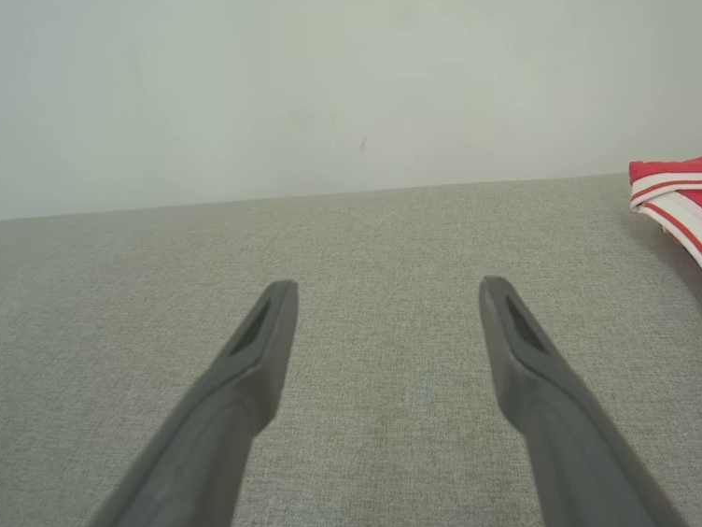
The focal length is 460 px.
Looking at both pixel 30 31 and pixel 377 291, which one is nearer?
pixel 377 291

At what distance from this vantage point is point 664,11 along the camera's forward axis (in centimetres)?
45.0

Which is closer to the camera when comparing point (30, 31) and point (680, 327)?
point (680, 327)

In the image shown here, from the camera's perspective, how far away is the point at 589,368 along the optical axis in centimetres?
21.6

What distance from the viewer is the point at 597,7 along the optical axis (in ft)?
1.517

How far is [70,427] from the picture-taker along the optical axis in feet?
0.830

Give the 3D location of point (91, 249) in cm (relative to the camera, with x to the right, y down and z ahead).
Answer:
(-22.7, -1.3, 43.2)

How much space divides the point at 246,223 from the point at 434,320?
0.227 m

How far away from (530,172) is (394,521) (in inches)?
19.40

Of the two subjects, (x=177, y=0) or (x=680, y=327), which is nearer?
(x=680, y=327)

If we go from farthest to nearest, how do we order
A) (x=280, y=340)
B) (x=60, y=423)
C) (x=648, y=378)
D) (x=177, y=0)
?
(x=177, y=0)
(x=60, y=423)
(x=648, y=378)
(x=280, y=340)

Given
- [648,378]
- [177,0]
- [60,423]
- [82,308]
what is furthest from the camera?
[177,0]

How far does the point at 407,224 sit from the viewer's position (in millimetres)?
369

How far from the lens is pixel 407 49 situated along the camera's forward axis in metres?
0.526

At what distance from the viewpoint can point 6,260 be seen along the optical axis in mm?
446

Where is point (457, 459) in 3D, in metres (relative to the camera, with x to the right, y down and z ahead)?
(0.047, 0.086, 0.194)

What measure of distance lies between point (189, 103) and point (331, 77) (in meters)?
0.188

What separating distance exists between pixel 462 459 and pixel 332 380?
0.257 ft

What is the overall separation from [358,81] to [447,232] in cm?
28.9

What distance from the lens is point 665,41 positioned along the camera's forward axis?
0.463m

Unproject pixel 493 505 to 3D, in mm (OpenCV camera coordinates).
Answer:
(57, 98, 177)

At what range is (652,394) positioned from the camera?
0.199 meters

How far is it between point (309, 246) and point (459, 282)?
5.05 inches
